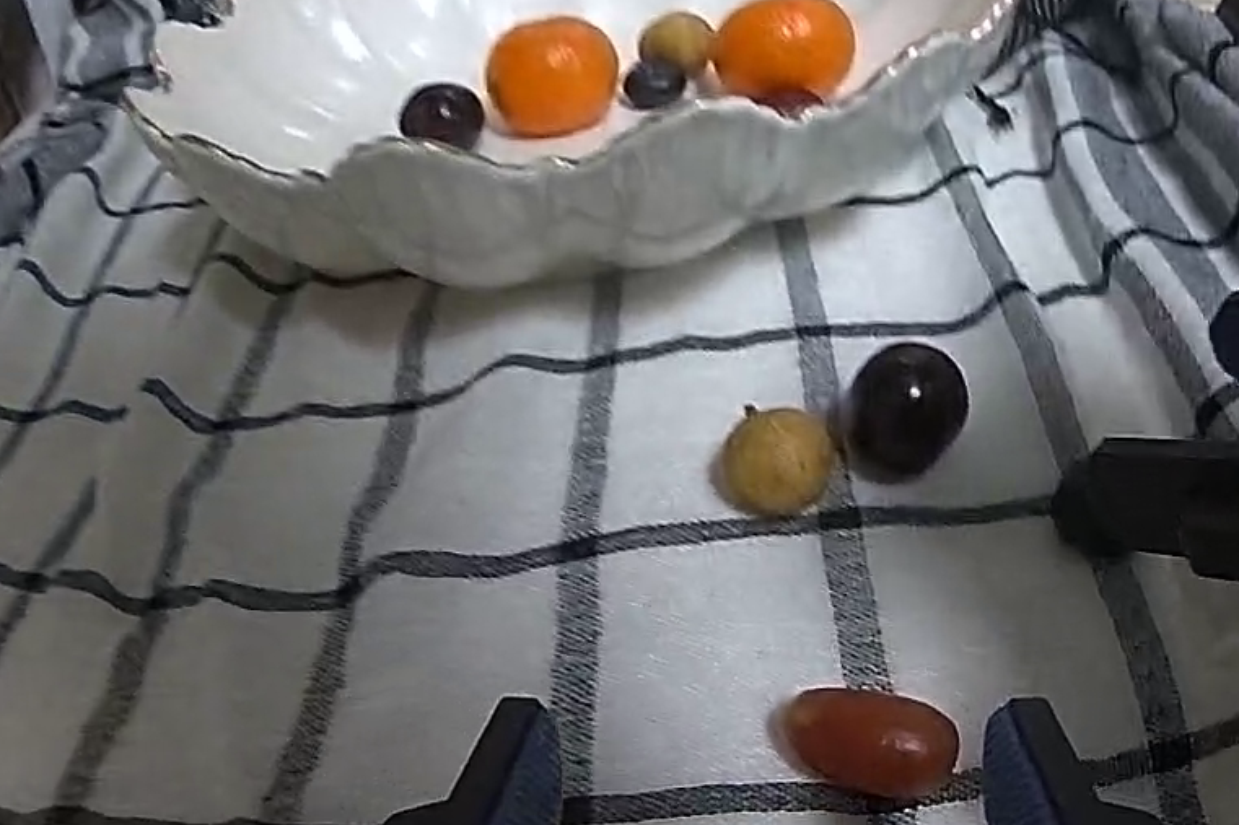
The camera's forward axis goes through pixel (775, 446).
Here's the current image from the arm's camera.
Input: so where's the big dark plum relative to the camera? x, y, z please, in millimetres, axes x forward, y left, z up.
Output: (205, -29, 11)
